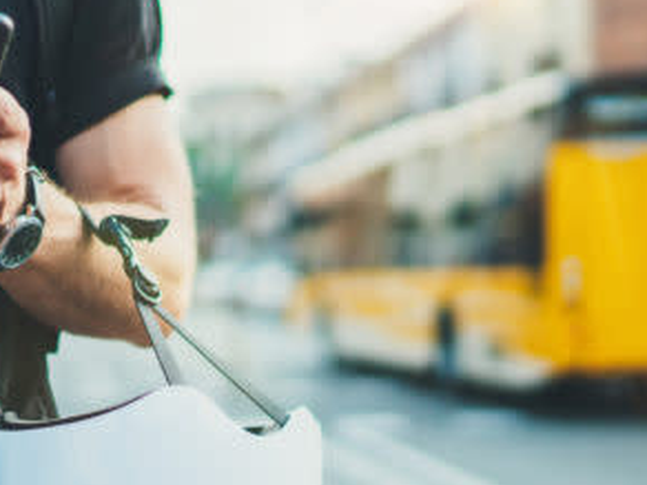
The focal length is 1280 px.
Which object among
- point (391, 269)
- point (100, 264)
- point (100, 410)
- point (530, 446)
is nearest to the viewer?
point (100, 410)

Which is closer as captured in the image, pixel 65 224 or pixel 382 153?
pixel 65 224

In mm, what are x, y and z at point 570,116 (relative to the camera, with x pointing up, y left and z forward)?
(1135, -2207, 12051)

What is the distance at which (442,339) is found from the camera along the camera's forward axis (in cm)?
1472

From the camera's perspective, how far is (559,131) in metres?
12.1

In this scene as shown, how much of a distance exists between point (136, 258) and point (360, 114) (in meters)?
58.5

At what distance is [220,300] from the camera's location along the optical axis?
4868 cm

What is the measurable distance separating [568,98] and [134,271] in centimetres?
1130

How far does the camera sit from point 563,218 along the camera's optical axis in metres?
12.1

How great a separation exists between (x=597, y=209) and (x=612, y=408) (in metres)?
2.47

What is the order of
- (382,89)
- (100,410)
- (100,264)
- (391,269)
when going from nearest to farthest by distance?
(100,410)
(100,264)
(391,269)
(382,89)

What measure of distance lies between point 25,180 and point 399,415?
39.7 feet

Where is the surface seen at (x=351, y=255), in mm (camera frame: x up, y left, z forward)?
(-195, -383, 18659)

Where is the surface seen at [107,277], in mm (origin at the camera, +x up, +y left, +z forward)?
(-34, 207, 1216)

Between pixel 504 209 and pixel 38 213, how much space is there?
39.9 ft

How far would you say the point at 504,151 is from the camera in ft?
43.4

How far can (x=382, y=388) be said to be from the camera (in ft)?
53.7

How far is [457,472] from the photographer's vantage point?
30.4 feet

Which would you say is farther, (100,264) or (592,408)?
(592,408)

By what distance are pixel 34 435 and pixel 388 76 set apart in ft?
173

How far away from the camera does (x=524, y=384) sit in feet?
43.5

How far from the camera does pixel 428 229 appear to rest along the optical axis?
592 inches
